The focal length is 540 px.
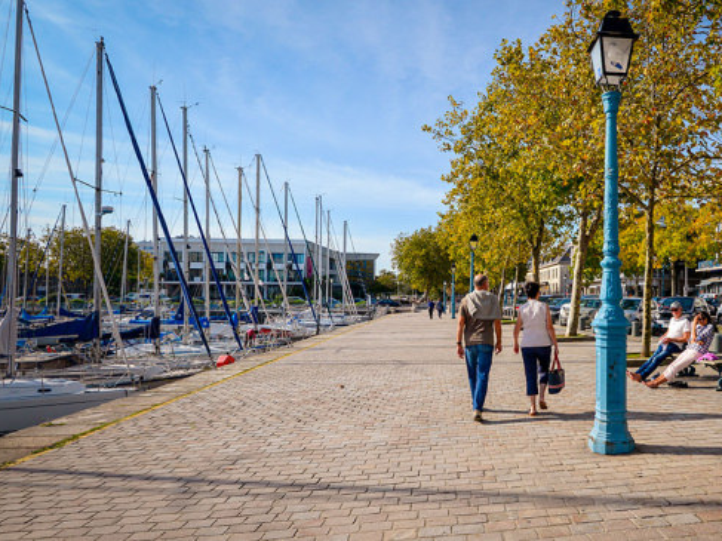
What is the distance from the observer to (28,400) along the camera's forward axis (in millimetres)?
10896

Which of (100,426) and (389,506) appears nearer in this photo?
(389,506)

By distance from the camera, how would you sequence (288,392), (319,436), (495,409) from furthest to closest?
(288,392) > (495,409) > (319,436)

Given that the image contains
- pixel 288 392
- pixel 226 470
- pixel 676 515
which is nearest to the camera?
pixel 676 515

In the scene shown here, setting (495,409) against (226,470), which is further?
(495,409)

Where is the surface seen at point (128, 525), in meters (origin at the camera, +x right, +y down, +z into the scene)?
(-1.65, 1.81, 3.84)

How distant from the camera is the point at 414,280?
210 feet

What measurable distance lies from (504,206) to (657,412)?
1596 centimetres

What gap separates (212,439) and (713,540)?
4.82 m

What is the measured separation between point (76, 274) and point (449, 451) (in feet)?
236

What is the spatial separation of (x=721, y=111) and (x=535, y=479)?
31.5ft

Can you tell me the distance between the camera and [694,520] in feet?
11.9

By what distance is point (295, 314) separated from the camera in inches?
1601

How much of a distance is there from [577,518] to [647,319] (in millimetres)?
9508

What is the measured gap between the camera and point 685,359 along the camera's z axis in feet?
27.2

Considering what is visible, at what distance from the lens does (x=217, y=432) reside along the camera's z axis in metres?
6.49

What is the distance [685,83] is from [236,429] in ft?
35.3

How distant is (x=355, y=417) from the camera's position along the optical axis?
7.09m

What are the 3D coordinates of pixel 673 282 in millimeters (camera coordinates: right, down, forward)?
(27214, 1047, 46077)

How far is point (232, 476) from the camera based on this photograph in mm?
4837

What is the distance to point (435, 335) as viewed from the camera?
22929 millimetres

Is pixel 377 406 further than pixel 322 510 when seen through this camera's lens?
Yes

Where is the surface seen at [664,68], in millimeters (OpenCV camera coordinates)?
(6208, -4111, 10824)
